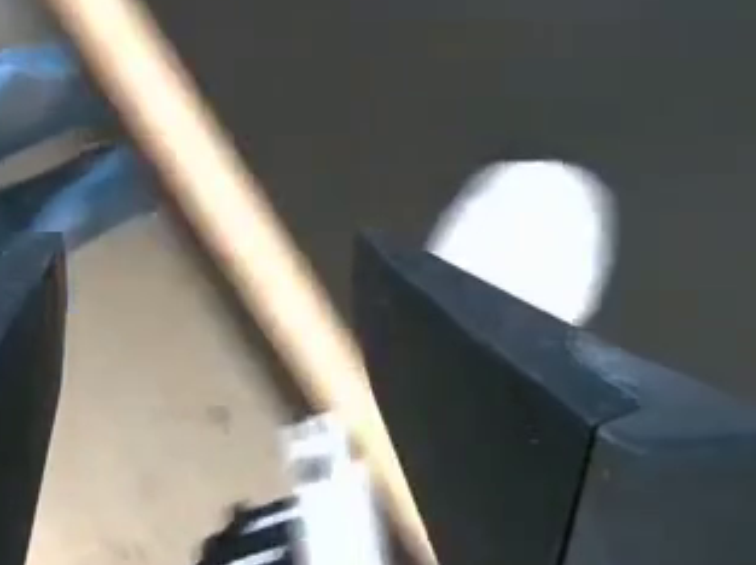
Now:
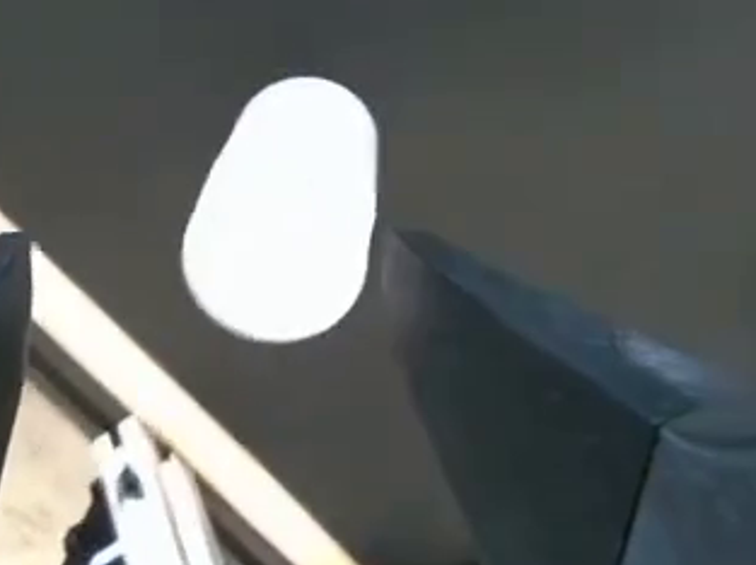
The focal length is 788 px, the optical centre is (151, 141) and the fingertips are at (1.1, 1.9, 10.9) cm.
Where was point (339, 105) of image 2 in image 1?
[564, 185]
